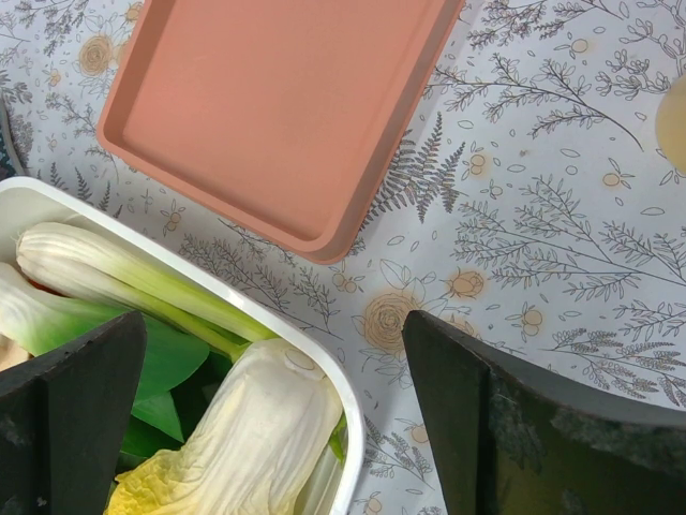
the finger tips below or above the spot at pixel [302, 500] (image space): Above.
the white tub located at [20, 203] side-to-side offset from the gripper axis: Left: 8.2 inches.
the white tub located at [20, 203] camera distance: 14.8 inches.
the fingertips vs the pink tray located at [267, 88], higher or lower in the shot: Lower.
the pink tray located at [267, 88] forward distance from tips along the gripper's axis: 9.8 inches.
